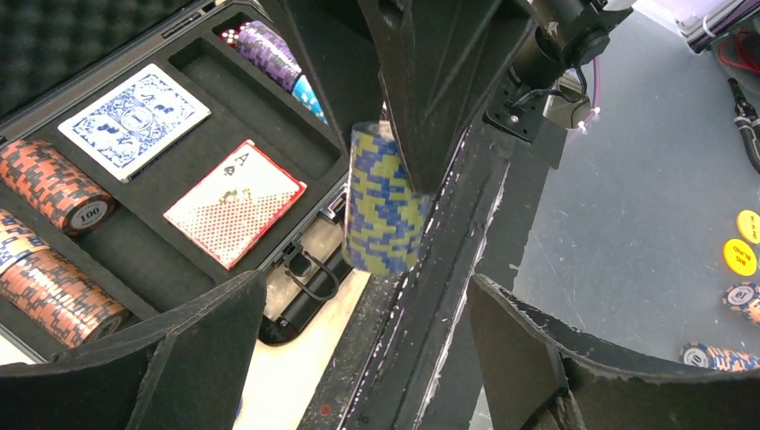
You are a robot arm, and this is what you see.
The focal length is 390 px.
In this image, the depth of the red card deck at (236, 203) is roughly 308 millimetres.
To grasp the red card deck at (236, 203), the gripper must open about 90 millimetres.
